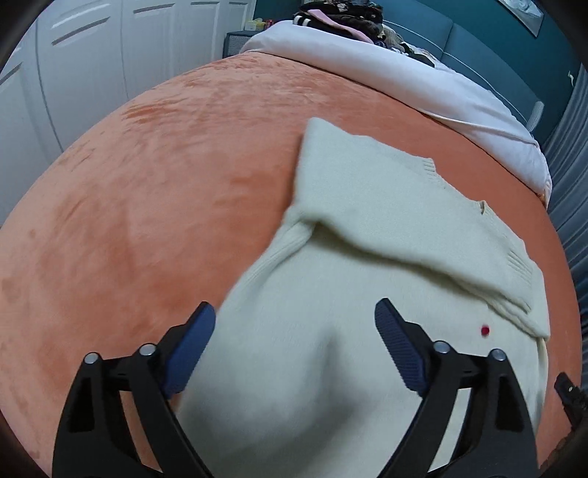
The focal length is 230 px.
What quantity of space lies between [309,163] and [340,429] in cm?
21.6

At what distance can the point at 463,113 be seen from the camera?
1.698 feet

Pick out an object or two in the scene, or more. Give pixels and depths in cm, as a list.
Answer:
- orange bedspread (146, 183): 17.8 cm
- white duvet (404, 74): 48.3 cm
- cream knit sweater (367, 228): 17.4 cm

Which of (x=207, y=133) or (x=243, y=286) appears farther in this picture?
(x=207, y=133)

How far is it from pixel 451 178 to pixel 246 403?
44.9 cm

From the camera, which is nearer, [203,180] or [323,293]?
[323,293]

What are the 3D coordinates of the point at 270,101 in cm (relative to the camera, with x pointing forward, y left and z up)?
(32.2, 3.9, 22.7)

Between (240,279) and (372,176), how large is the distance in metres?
0.16

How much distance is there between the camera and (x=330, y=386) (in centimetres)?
11.8

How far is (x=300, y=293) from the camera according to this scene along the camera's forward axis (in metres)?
0.15

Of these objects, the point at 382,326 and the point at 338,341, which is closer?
the point at 382,326

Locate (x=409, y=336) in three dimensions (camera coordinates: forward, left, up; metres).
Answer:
(0.076, -0.046, -0.039)

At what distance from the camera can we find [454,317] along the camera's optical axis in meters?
0.16

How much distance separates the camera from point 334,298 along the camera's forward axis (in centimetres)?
15.3

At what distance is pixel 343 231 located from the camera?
169 mm

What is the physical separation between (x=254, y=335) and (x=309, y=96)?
0.42 meters

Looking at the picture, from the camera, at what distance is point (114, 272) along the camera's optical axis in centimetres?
12.9

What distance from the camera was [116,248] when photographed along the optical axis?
0.454 ft
